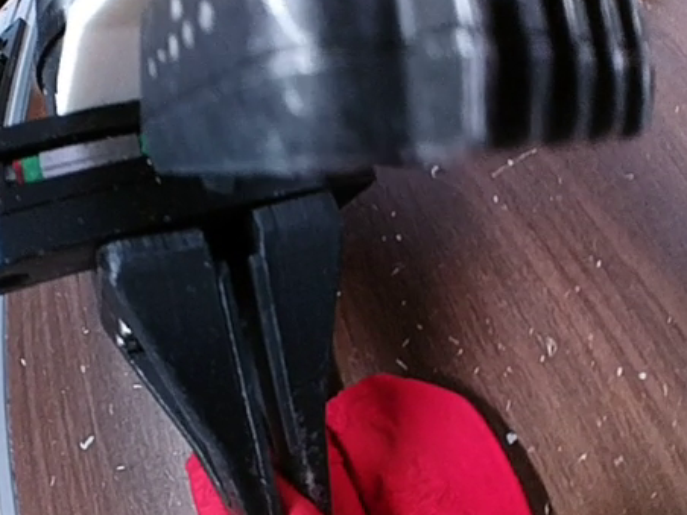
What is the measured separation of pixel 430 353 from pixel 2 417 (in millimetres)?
200

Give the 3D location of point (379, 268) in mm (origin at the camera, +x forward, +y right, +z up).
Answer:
(166, 11, -3)

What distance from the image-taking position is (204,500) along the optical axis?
0.122 metres

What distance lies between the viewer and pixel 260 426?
0.100 metres

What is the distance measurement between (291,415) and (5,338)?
0.651ft

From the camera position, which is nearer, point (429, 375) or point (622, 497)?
point (622, 497)

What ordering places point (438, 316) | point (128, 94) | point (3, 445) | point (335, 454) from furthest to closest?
point (3, 445), point (438, 316), point (335, 454), point (128, 94)

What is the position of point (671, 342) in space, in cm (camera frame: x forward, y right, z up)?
(12.4, 9.2, -2.2)

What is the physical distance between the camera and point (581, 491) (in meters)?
0.116

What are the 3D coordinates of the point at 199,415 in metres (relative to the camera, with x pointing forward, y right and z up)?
(0.093, -0.027, -0.030)

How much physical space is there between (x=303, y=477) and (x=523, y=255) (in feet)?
0.302

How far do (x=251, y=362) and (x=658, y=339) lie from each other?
11.0 cm

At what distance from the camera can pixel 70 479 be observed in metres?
0.171

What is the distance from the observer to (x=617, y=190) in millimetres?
149

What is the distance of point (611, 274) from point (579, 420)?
0.145 ft

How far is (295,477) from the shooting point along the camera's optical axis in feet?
0.349

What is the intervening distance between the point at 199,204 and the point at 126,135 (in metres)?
0.020

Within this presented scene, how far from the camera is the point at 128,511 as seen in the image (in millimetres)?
157

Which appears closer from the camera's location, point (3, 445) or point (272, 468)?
point (272, 468)

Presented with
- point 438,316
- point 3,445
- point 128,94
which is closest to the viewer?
point 128,94

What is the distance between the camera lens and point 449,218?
16.5 cm

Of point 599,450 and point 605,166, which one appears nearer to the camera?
point 599,450

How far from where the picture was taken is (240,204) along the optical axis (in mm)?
96
